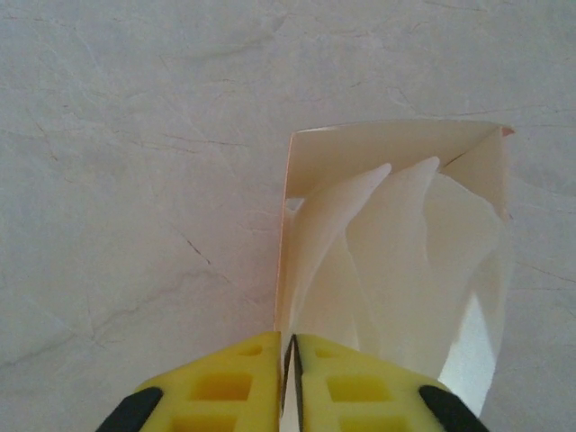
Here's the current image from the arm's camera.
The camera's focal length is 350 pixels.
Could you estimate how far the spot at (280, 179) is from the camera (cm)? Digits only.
19.0
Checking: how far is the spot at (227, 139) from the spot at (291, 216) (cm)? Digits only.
5.5
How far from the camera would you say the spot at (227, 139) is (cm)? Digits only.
19.3
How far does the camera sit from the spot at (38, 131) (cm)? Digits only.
19.2
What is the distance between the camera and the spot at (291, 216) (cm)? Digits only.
18.5
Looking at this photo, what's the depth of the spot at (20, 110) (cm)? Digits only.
19.3
